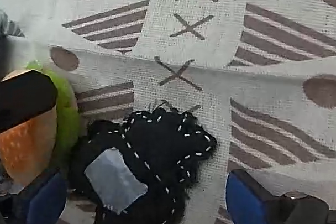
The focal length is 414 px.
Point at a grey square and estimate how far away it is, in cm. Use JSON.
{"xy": [115, 180], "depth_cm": 16.2}
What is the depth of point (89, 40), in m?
0.19
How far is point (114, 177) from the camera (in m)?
0.16
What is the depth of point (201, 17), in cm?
16.6
